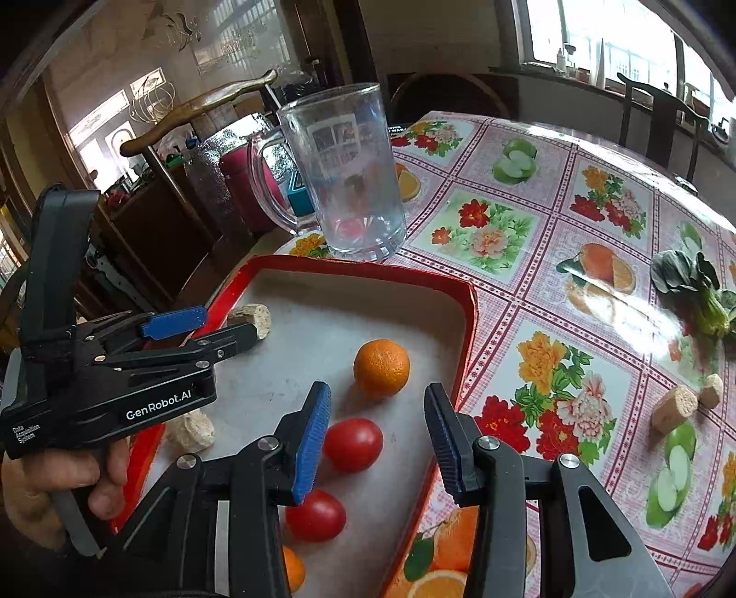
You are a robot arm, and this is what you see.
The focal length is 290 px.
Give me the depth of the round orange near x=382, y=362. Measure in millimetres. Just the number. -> 159
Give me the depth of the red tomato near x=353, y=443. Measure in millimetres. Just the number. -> 136
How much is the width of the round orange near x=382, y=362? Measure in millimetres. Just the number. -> 33
